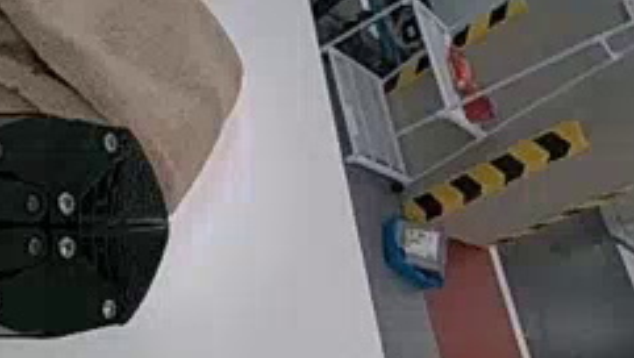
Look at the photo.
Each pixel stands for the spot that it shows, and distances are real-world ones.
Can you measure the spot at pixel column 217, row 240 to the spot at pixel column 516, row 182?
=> 210 centimeters
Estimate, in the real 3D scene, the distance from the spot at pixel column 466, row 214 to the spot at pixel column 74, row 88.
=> 232 centimeters
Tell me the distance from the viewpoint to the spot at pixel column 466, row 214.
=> 253 centimeters
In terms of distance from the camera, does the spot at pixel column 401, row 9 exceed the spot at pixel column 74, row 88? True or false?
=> True
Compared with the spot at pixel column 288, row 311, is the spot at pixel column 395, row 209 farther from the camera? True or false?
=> True
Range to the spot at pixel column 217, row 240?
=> 44 centimeters
